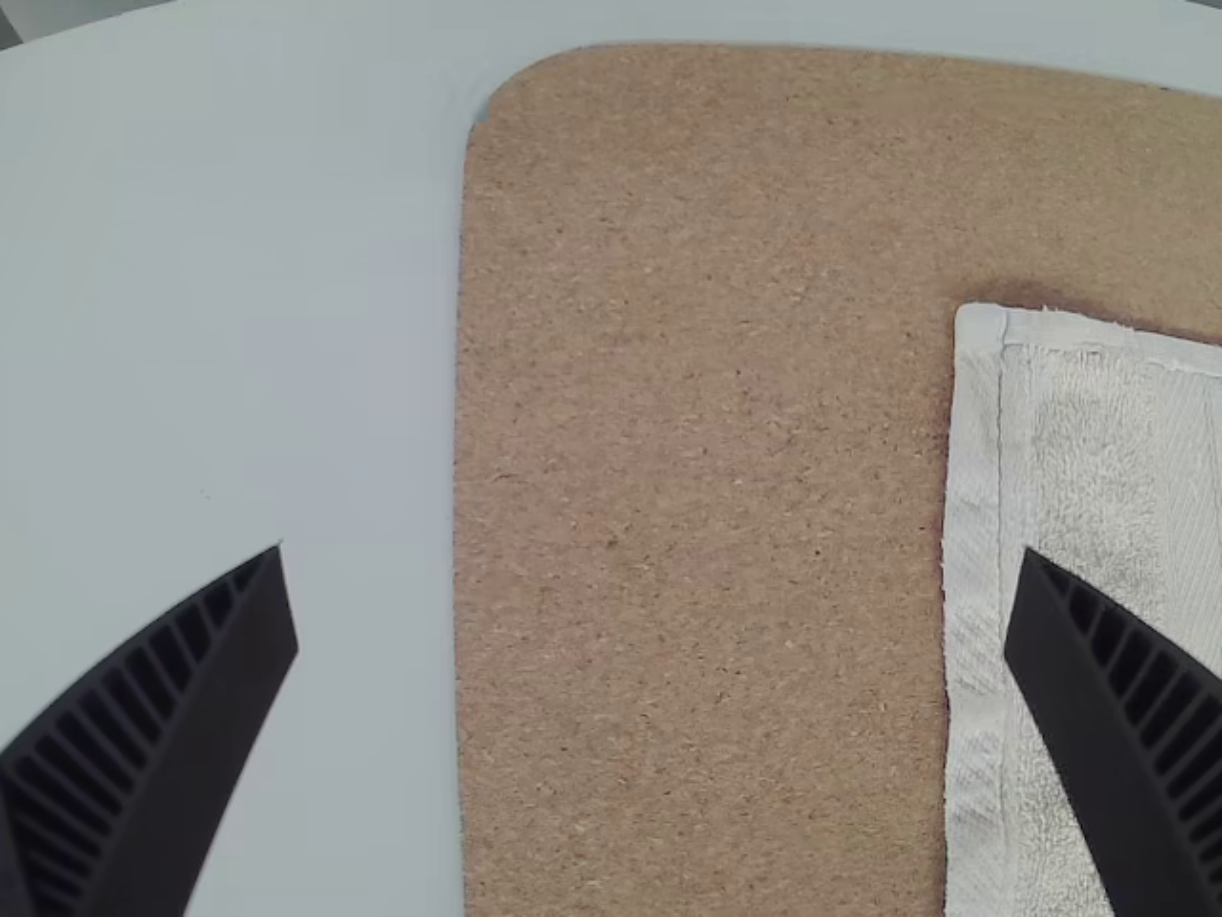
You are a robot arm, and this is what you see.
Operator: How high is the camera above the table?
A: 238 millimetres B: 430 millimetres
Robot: A
